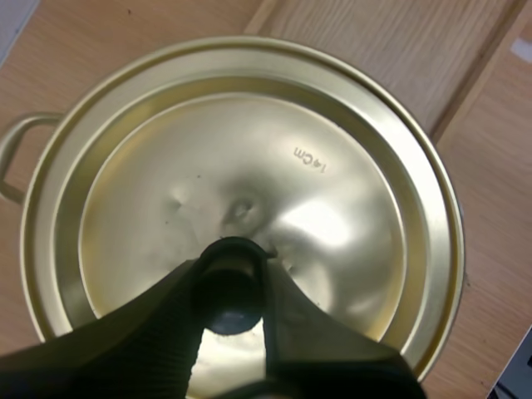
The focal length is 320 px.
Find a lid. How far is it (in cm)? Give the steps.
Location: (261, 140)
Edges: (34, 176), (459, 220)
Apparent span = sqrt((459 - 34)^2 + (220 - 176)^2) = 427 px
Physical span: about 16.6 cm
Distance from the camera = focal length * physical span / apparent span = 320 * 16.6 / 427 = 12.4 cm
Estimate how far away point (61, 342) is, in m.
0.063
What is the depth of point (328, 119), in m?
0.129
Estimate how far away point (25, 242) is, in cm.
13.2
